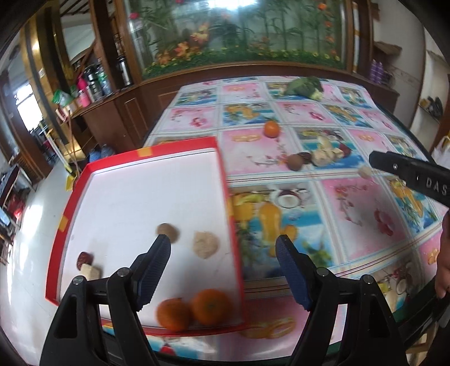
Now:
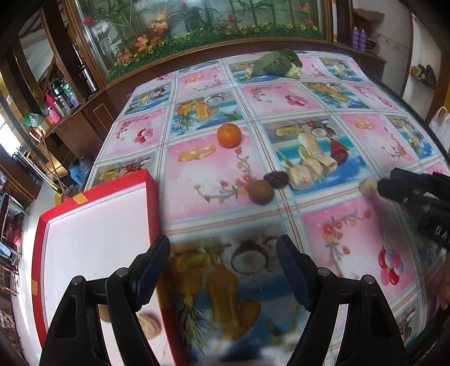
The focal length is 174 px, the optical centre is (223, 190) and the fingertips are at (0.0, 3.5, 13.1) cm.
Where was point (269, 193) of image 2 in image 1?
[300, 164]
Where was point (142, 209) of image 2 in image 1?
[210, 165]
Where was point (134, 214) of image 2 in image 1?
[200, 168]
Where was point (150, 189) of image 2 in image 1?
[218, 153]
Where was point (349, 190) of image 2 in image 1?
[351, 172]
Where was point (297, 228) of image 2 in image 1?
[318, 186]
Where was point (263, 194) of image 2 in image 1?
[297, 163]
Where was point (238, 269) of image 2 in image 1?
[280, 204]
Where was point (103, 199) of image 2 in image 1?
[167, 156]
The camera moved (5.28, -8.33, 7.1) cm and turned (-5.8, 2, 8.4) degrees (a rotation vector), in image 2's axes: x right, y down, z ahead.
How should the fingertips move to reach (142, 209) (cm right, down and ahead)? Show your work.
Same point in image 1: (210, 165)
Lens distortion: small
Corrected for the turn = (210, 165) rotated by (5.8, -2, -8.4) degrees = (199, 149)
Parallax in y = 149 - 209 = -60 px
Pixels from centre = 149 - 190 = -41 px
Depth = (focal length * move down - pixels from centre * move ahead) / parallax = (174 * (-8.33) - (-41) * 7.1) / (-60) = (-1449.42 - (-291.1)) / (-60) = -1158.32 / (-60) = 19.3 cm
Right of the camera: about -9.7 cm
Down from the camera: about 2.2 cm
From the fingertips = (right, down, depth) - fingertips = (-9.7, 2.2, 19.3) - (0.0, 3.5, 13.1) = (-9.7, -1.3, 6.2) cm
Would closing now pinch that exact spot? no
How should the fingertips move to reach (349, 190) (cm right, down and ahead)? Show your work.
Same point in image 1: (351, 172)
Lens distortion: too large to triangulate
Estimated depth: about 16.0 cm
Right of the camera: about 14.4 cm
Down from the camera: about 0.0 cm
From the fingertips = (right, down, depth) - fingertips = (14.4, 0.0, 16.0) - (0.0, 3.5, 13.1) = (14.4, -3.5, 2.9) cm
Would closing now pinch that exact spot? no
